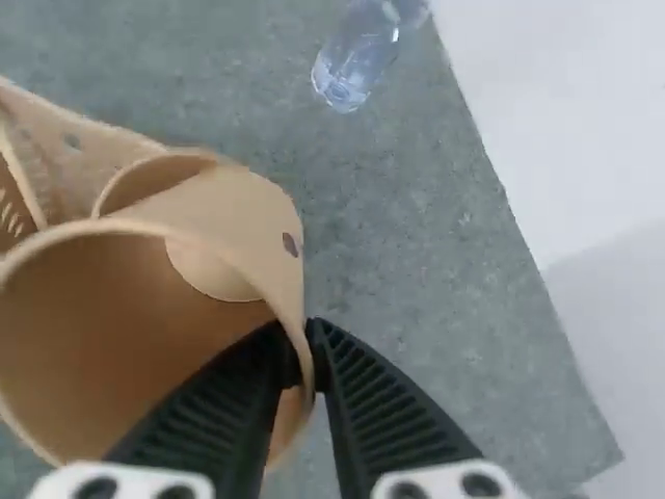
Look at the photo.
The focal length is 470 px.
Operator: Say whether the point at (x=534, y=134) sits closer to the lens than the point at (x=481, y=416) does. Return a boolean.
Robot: false
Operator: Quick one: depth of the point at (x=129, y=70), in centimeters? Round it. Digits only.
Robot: 39
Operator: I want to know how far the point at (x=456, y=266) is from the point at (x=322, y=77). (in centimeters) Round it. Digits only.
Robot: 22
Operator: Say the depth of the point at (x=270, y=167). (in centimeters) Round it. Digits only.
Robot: 41
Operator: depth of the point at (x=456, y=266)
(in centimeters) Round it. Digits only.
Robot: 46
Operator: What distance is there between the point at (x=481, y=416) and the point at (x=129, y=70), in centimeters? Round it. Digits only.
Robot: 42
